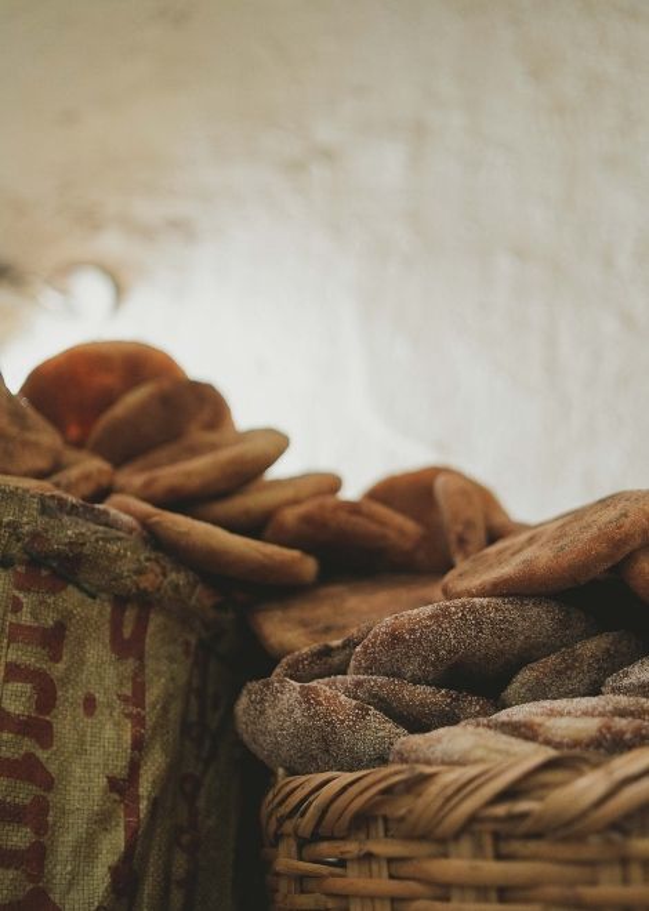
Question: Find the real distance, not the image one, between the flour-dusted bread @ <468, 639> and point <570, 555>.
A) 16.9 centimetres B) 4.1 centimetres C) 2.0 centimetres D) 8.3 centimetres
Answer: D

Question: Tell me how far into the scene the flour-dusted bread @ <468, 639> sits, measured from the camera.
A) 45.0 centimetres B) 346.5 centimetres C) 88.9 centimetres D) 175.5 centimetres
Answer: C

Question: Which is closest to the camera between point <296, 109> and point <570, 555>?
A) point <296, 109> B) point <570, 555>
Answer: B

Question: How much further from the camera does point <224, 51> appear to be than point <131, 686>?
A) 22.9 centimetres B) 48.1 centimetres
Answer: A

